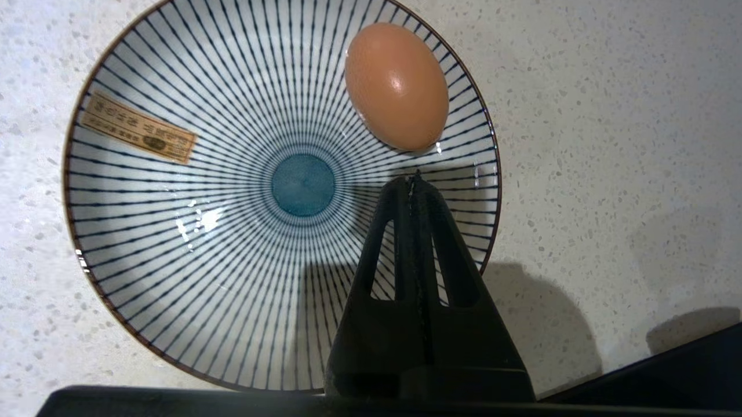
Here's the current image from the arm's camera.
Quick check: width of the egg at (397,86)? Tell me briefly. Answer: Around 42 millimeters, I'd say.
Sanity check: how long is the egg at (397,86) really? Tell me briefly. Answer: Estimated 60 millimeters.
Kindly provide the distance between the striped plate at (174,243) and the egg at (397,86). Answer in a sentence. Answer: That's roughly 119 millimeters.
Checking: how far is the egg at (397,86) from my camera right now? Answer in a sentence. Answer: That's 160 millimeters.
